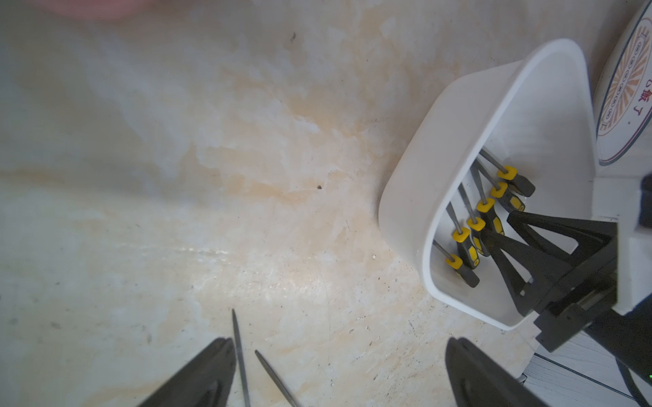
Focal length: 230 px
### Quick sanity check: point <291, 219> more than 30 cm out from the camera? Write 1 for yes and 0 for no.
0

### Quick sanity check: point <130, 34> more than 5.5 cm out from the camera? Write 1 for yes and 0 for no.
1

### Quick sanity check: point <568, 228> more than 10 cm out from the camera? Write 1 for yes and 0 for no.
1

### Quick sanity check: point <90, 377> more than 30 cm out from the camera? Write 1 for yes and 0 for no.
0

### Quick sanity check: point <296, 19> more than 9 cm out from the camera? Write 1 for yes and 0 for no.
1

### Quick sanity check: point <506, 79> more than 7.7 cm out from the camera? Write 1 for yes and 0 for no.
1

